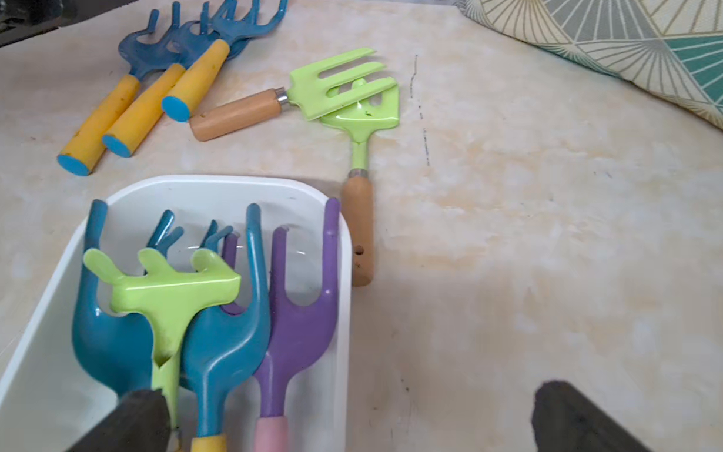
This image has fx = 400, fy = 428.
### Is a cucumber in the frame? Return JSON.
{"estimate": false}

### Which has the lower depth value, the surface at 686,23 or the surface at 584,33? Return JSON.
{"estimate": "surface at 686,23"}

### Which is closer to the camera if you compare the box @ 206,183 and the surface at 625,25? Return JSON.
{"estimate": "box @ 206,183"}

